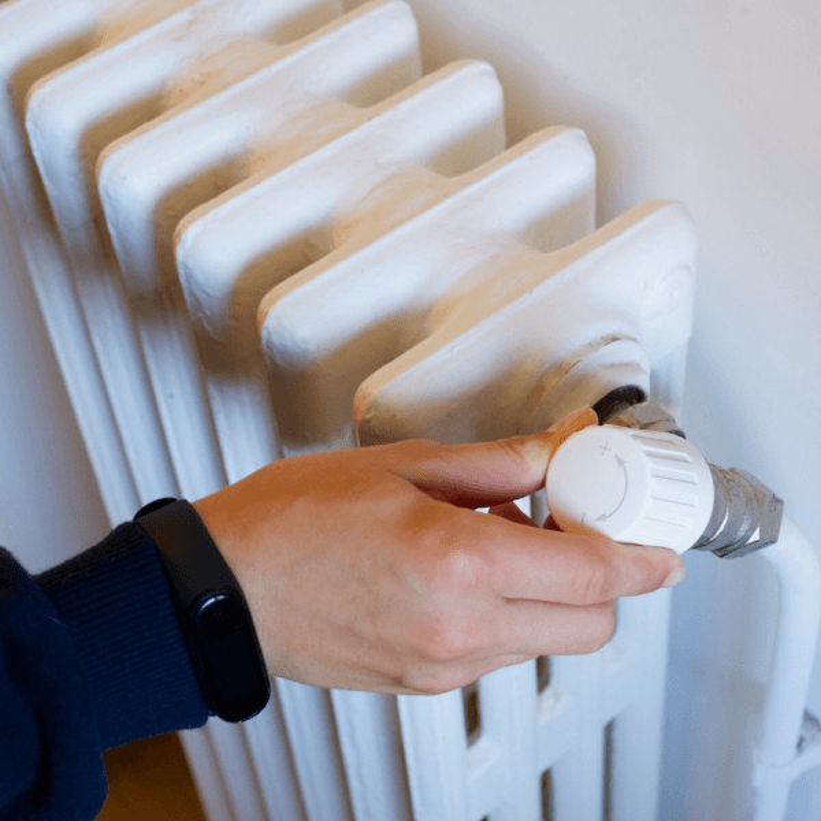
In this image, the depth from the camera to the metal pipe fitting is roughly 52 centimetres.
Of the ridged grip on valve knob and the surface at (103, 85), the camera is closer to the ridged grip on valve knob.
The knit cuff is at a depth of 53 centimetres.
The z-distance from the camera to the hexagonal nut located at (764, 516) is 55 centimetres.
